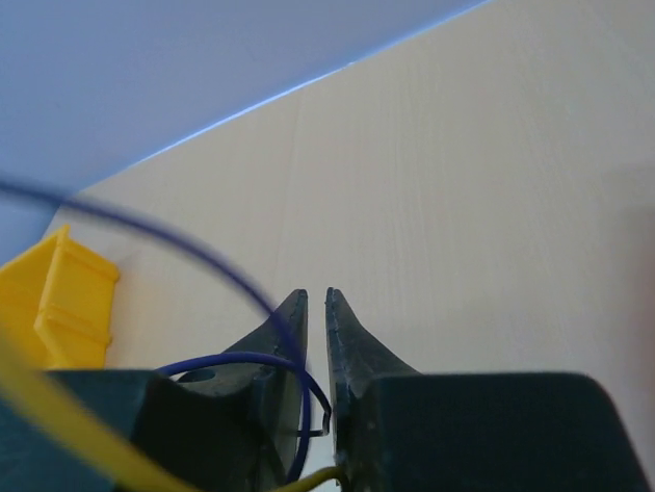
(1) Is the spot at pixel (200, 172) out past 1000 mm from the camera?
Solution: no
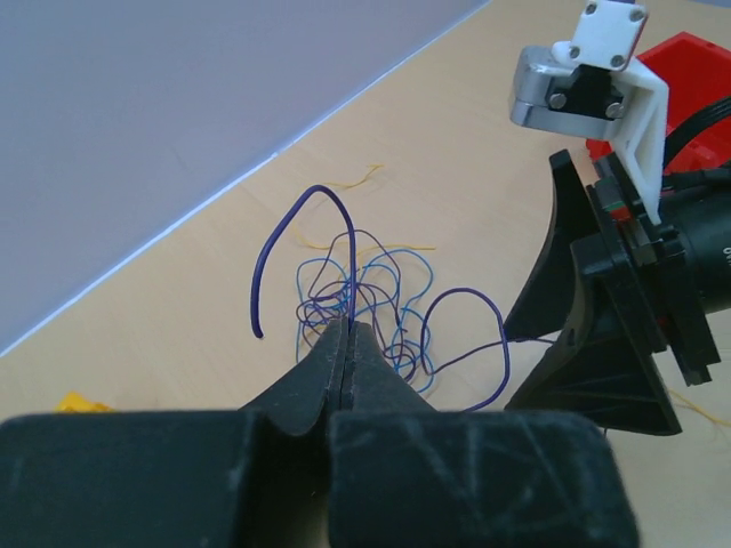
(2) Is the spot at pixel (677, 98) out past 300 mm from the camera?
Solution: yes
